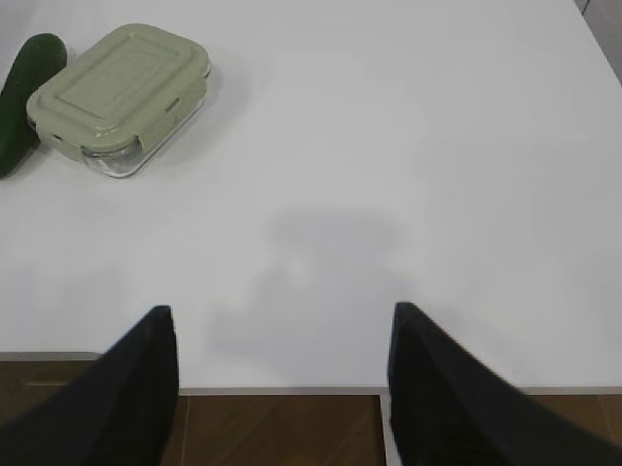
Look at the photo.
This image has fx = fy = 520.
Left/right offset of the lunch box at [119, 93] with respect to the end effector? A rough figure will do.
The side offset from the fingertips to the lunch box at [119, 93] works out to 12 centimeters left.
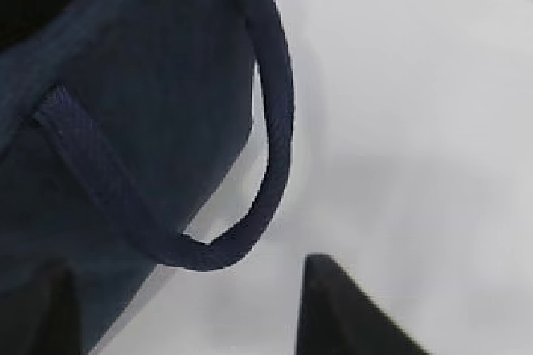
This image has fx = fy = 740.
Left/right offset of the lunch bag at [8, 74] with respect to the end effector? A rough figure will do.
The side offset from the fingertips to the lunch bag at [8, 74] works out to 6 centimeters left.
